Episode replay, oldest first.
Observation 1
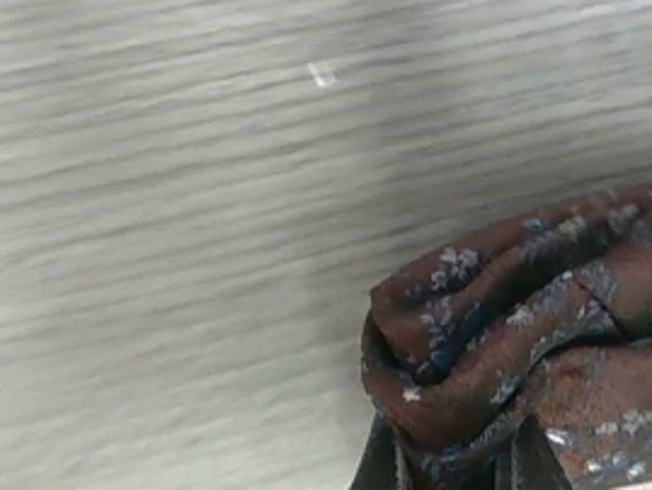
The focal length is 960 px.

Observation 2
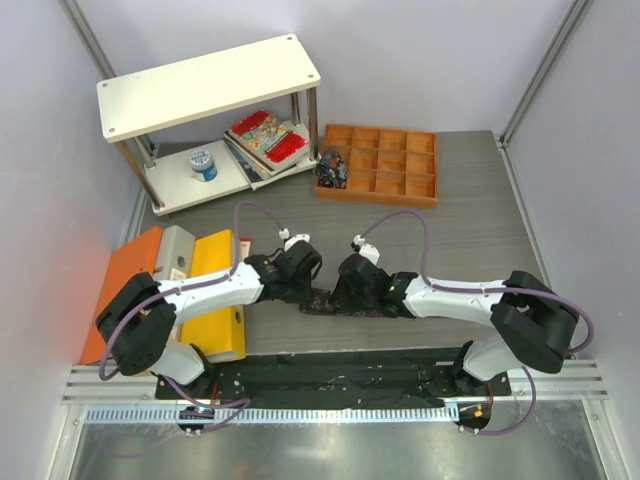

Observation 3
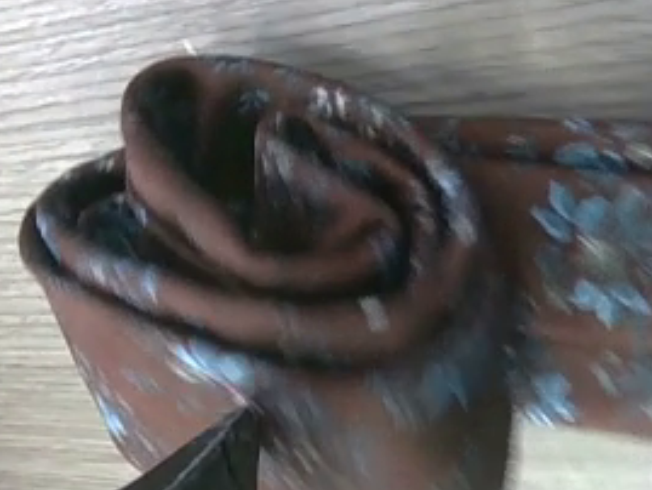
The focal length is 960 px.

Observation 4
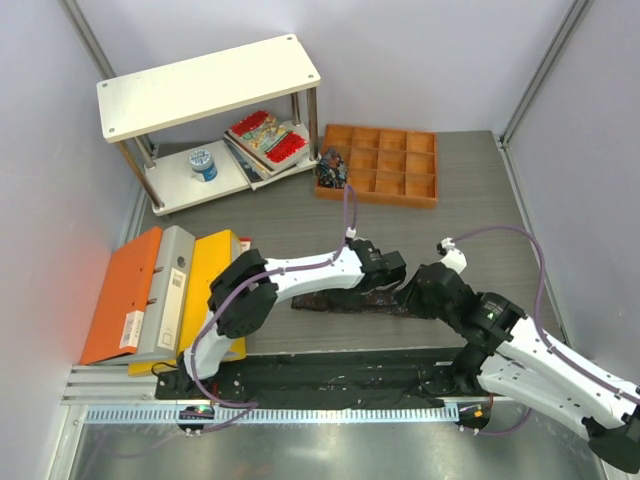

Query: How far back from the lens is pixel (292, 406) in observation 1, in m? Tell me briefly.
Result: Depth: 0.176 meters.
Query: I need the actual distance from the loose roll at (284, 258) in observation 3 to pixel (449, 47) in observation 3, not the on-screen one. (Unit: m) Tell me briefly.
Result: Around 0.046 meters, point to point.
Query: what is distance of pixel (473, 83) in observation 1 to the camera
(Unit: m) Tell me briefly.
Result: It's roughly 0.158 meters from the lens.
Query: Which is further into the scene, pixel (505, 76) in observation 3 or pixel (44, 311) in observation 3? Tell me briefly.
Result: Pixel (44, 311) in observation 3 is the farther one.
